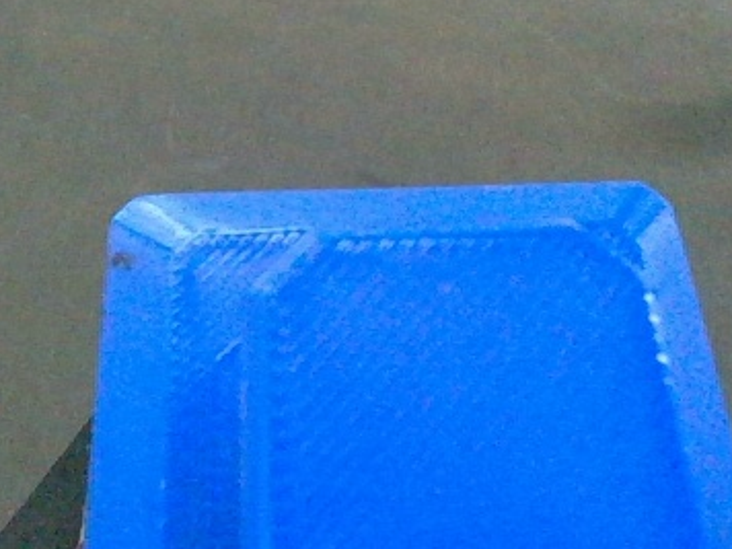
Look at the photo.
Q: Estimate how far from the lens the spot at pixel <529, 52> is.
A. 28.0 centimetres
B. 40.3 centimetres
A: B
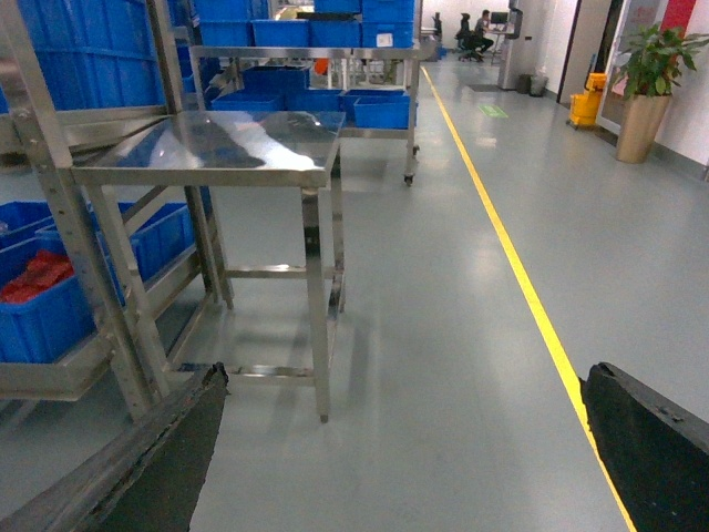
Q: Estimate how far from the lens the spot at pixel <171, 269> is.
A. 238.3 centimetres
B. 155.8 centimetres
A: B
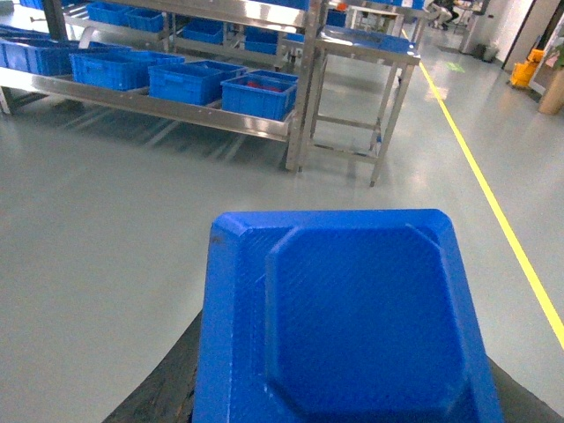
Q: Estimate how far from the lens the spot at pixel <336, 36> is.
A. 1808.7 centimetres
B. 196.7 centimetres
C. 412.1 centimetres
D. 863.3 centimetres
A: B
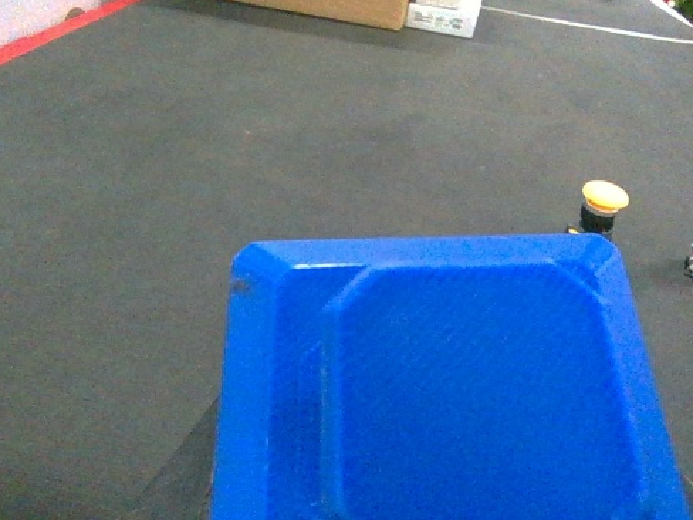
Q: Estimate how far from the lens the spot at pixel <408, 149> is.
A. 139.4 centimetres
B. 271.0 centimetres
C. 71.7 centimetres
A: C
